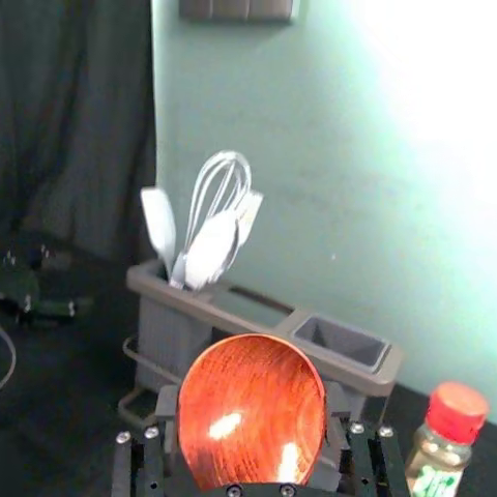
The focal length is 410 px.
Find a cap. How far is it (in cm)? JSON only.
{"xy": [458, 409], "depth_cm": 24.9}
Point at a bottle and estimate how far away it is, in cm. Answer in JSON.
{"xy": [435, 465], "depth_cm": 26.2}
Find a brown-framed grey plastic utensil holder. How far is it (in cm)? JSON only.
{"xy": [177, 323], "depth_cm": 35.8}
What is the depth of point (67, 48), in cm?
81.7
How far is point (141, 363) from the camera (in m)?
0.395
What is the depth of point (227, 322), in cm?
31.6
